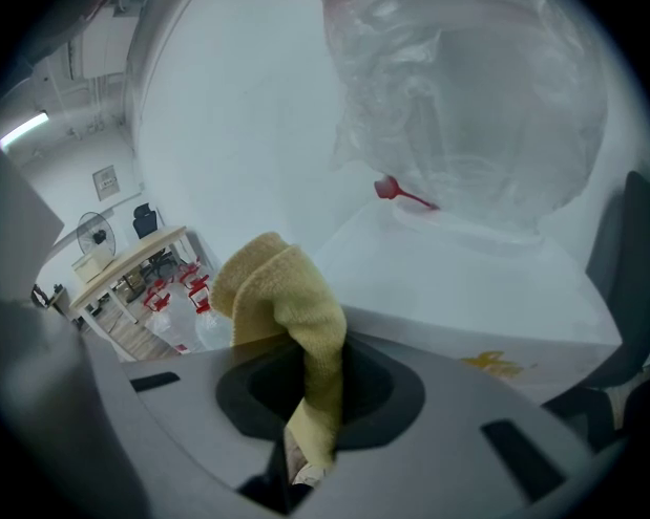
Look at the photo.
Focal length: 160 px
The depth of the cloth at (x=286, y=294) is 83 millimeters.
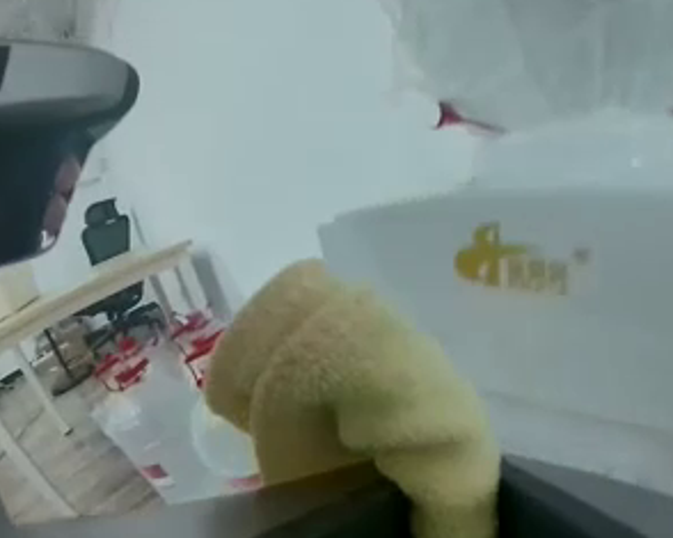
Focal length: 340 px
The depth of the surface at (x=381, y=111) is 496 millimeters.
